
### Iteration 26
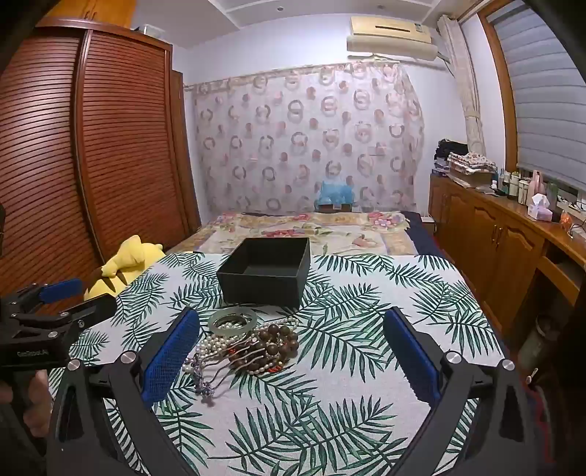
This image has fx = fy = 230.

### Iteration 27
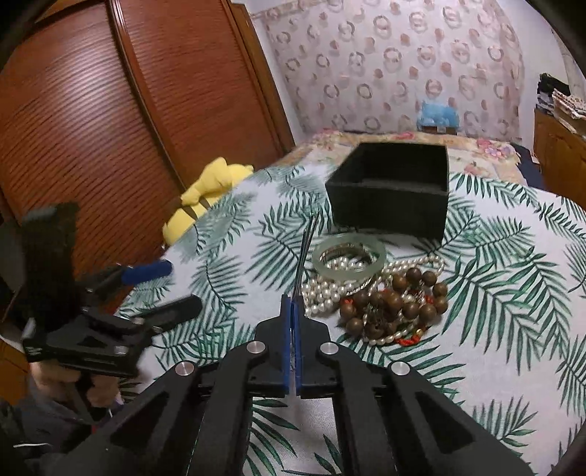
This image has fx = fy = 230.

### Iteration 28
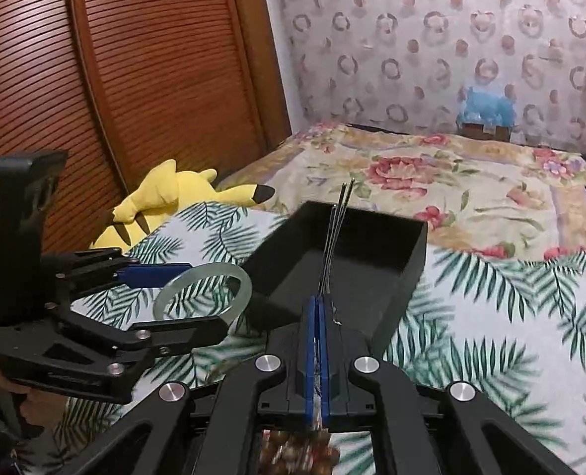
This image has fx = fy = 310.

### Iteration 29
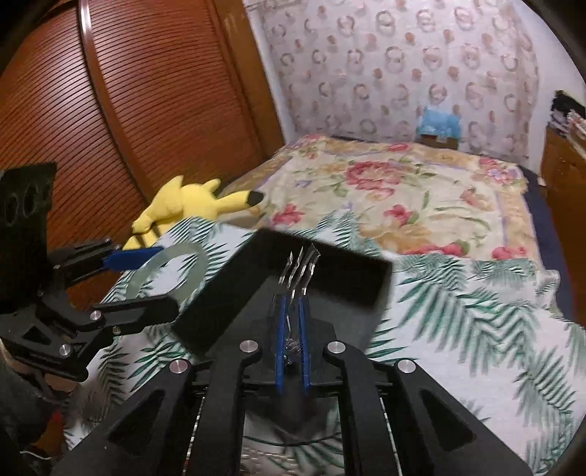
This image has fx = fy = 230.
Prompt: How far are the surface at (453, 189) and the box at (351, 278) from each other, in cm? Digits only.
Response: 81.6

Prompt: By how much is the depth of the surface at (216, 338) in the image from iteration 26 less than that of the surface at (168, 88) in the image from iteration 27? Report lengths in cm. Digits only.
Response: 45.9

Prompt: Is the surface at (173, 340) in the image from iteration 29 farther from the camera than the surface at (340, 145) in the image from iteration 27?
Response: no

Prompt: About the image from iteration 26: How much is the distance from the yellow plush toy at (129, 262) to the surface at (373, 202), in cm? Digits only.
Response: 203.7

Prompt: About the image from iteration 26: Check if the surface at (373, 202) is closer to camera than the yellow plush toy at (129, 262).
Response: no

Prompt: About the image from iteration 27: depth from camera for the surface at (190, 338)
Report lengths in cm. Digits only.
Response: 20.5

